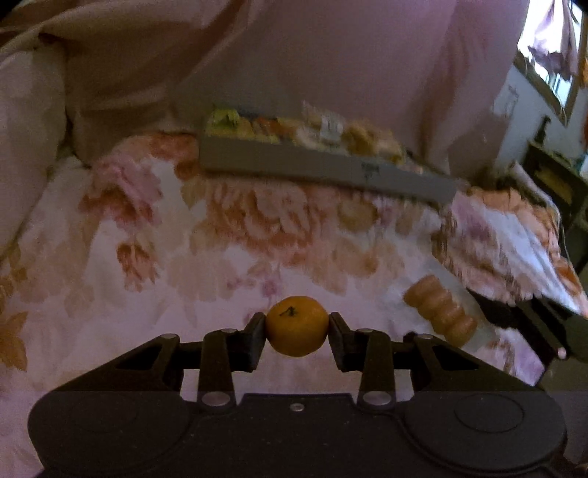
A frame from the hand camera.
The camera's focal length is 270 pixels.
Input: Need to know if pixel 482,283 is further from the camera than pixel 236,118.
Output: No.
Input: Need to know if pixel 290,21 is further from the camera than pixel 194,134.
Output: Yes.
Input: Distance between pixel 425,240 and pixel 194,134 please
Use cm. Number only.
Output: 36.2
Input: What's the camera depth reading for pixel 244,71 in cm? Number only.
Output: 42.9
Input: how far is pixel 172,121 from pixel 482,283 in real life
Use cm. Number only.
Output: 55.9
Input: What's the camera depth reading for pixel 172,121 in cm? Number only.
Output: 38.3
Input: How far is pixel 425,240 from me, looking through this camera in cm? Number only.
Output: 37.4
